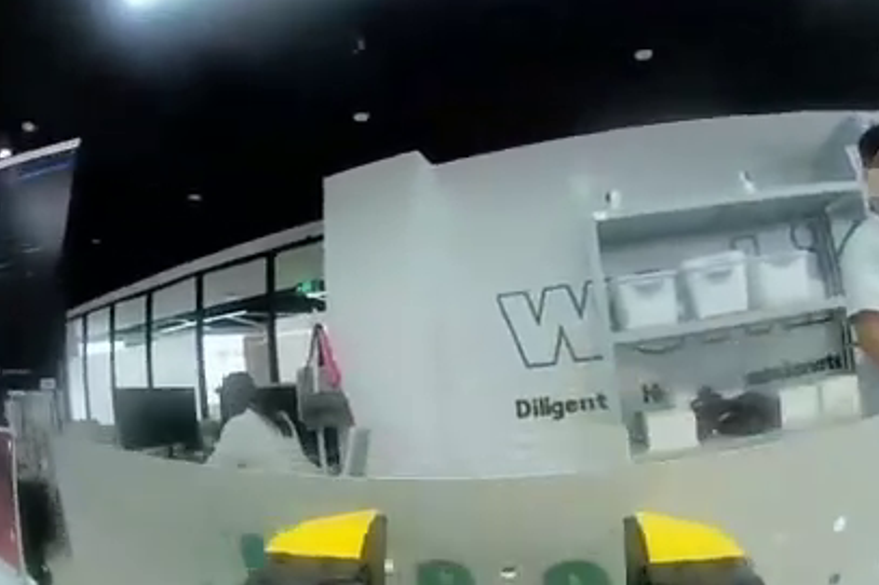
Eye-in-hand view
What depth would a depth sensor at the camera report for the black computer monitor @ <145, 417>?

213.3 cm.

